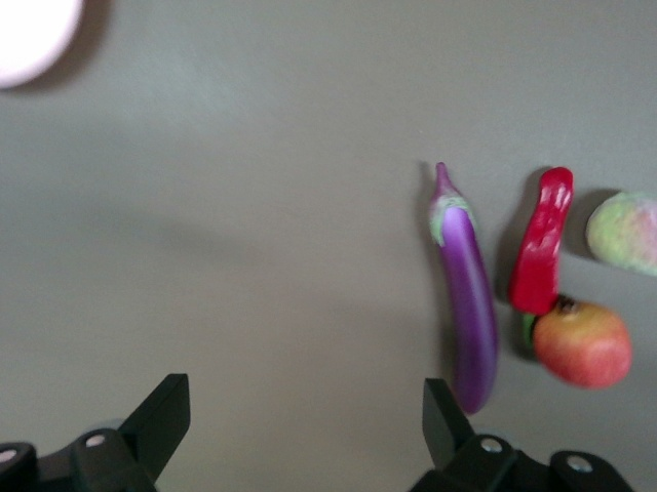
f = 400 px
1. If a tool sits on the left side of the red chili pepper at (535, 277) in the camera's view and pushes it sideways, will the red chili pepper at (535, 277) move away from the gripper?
yes
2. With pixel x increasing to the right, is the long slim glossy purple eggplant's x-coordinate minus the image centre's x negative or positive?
positive
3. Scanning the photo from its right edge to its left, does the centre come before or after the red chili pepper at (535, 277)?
after
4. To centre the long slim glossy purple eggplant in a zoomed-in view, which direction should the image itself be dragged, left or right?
left
